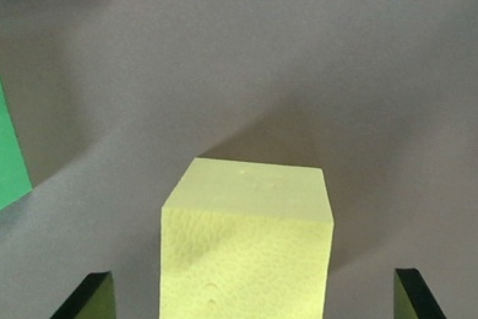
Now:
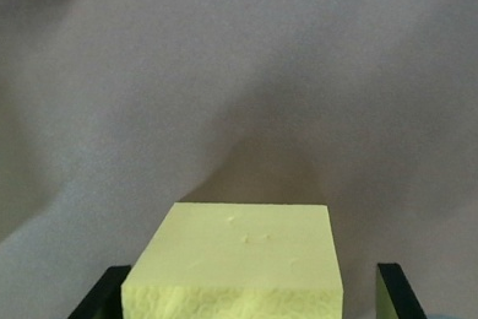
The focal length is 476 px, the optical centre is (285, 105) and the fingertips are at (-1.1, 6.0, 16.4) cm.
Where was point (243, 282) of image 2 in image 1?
[255, 212]
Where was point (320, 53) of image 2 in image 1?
[326, 41]
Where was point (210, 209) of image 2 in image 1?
[225, 164]
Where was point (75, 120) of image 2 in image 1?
[116, 82]
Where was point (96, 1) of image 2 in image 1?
out of view
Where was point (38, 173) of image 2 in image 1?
[81, 125]
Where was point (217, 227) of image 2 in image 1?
[232, 176]
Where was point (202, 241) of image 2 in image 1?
[221, 184]
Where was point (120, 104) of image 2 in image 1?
[156, 72]
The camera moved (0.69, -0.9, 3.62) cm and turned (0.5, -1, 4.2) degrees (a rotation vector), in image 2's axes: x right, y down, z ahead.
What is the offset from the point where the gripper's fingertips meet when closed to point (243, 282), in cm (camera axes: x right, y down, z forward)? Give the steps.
Match in image 1: (255, 212)
Lens distortion: small
Without the rotation = (255, 212) rotated by (-0.5, 1, -4.2) degrees = (271, 218)
Disparity in y = 218 - 282 = -64 px
Pixels from centre = 218 - 105 = 113 px
Depth = (focal length * move down - pixels from centre * move ahead) / disparity = (476 * (-0.9) - 113 * 3.62) / (-64) = (-428.4 - 409.06) / (-64) = -837.46 / (-64) = 13.1 cm
Right of the camera = (x - centre x) * depth / focal length = (243 - 285) * 13.1 / 476 = -1.2 cm
Down from the camera = (y - centre y) * depth / focal length = (282 - 105) * 13.1 / 476 = 4.9 cm
Offset = (right, down, depth) - fingertips = (-1.2, 4.9, 13.1) - (-1.1, 6.0, 16.4) = (-0.1, -1.1, -3.3) cm
Would closing now pinch that exact spot? maybe
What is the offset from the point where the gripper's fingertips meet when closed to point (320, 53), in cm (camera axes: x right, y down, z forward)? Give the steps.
Match in image 1: (326, 41)
Lens distortion: small
Without the rotation = (326, 41) rotated by (-0.5, 1, -4.2) degrees = (330, 42)
Disparity in y = 42 - 53 = -11 px
Pixels from centre = 42 - 105 = -63 px
Depth = (focal length * move down - pixels from centre * move ahead) / disparity = (476 * (-0.9) - (-63) * 3.62) / (-11) = (-428.4 - (-228.06)) / (-11) = -200.34 / (-11) = 18.2 cm
Right of the camera = (x - centre x) * depth / focal length = (320 - 285) * 18.2 / 476 = 1.3 cm
Down from the camera = (y - centre y) * depth / focal length = (53 - 105) * 18.2 / 476 = -2.0 cm
Offset = (right, down, depth) - fingertips = (1.3, -2.0, 18.2) - (-1.1, 6.0, 16.4) = (2.4, -8.0, 1.8) cm
Would closing now pinch that exact spot? no
